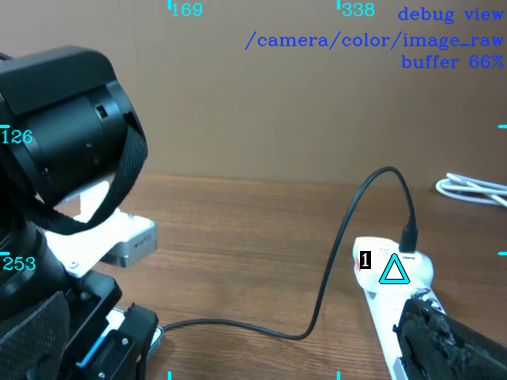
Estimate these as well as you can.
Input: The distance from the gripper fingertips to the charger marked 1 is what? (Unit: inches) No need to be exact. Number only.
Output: 11
